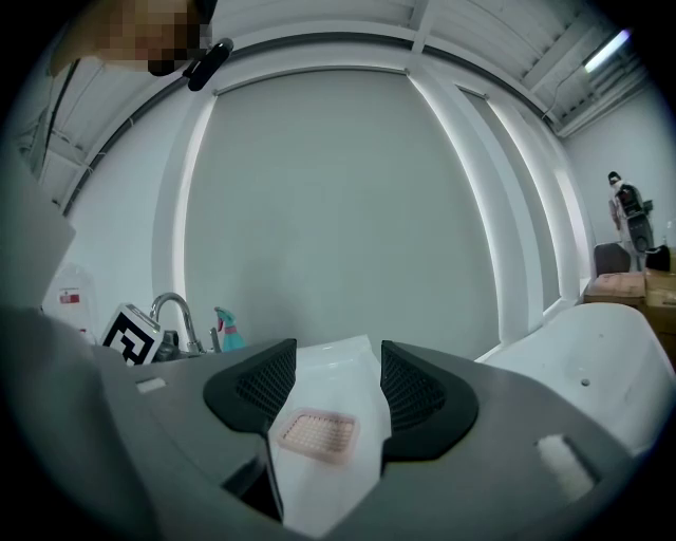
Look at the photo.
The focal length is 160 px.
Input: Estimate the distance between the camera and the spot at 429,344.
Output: 61.5 cm
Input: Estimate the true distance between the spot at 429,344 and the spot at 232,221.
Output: 102.5 cm
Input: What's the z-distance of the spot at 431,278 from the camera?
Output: 64.2 cm
